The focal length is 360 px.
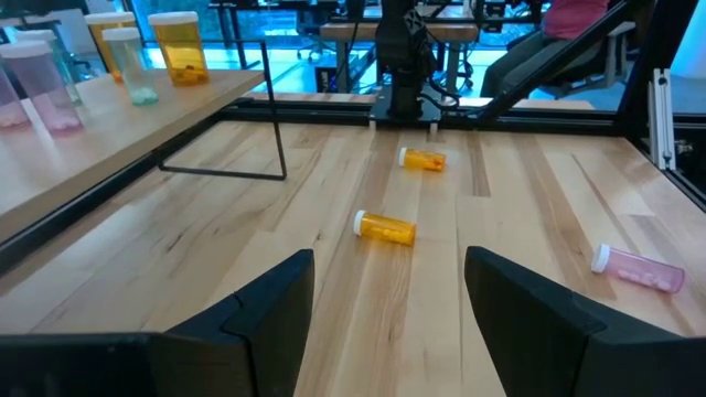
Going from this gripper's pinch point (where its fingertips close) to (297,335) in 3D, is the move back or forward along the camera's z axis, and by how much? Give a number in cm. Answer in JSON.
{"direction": "back", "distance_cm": 2.4}

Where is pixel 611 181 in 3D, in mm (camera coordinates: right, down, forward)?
(337, -27, 467)

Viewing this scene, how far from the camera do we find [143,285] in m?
0.335

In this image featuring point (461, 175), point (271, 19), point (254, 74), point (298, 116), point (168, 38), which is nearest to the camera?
point (168, 38)

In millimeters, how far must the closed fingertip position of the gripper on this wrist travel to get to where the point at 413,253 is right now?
260

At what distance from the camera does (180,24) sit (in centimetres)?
34.3

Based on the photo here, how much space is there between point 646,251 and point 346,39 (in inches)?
70.53

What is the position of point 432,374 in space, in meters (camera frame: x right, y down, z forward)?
(0.054, 0.123, 0.253)

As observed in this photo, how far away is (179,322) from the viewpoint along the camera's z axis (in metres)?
0.298

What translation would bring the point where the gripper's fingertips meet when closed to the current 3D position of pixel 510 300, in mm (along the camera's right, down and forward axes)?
(25, 3, -29)

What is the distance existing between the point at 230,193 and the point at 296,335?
418 mm

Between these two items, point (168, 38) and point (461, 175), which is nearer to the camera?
point (168, 38)

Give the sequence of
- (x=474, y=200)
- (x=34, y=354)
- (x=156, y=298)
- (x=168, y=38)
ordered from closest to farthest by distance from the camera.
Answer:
(x=34, y=354), (x=156, y=298), (x=168, y=38), (x=474, y=200)

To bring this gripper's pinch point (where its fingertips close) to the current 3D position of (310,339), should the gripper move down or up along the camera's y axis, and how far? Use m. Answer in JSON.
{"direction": "down", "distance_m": 0.089}

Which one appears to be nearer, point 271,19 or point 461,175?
point 461,175

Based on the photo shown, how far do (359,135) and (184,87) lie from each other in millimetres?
314

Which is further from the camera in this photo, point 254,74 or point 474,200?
point 474,200

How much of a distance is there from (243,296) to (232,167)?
496mm

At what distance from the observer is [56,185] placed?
0.658ft

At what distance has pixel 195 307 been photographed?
12.25 inches

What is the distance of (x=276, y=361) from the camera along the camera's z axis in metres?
0.072

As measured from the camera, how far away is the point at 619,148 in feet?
1.797

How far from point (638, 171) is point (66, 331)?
0.674 metres

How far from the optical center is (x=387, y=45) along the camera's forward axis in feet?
1.857

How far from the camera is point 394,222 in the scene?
375 mm

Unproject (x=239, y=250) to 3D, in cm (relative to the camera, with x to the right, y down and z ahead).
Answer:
(-12.2, 5.1, 37.3)

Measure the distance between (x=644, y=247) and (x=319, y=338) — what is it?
336 millimetres
